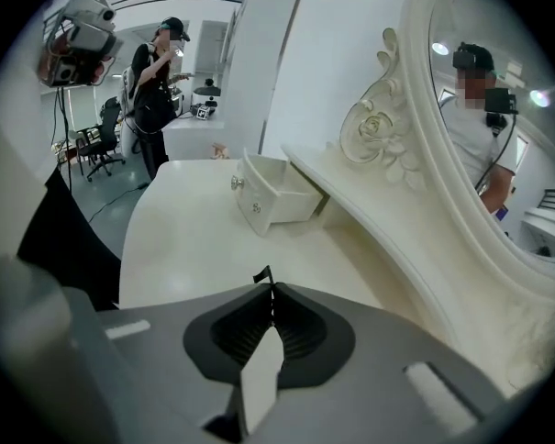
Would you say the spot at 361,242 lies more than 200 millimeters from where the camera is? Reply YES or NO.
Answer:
YES
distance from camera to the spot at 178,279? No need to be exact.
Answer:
149 millimeters
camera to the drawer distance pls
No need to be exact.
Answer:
177 millimeters
